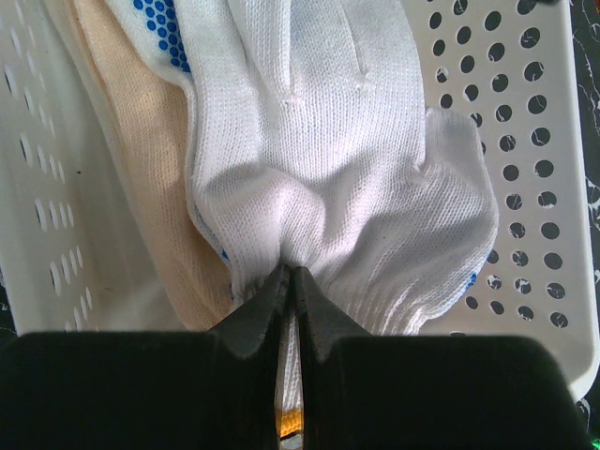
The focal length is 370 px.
is the basket seen at [517, 299] on the gripper's right side
(Y/N)
Answer: Y
How far in front of the tool tip does the basket seen at [517, 299] sit along the tool axis, ignoring sideways offset? Tell me briefly.
Answer: Roughly 1.5 cm ahead of the tips.
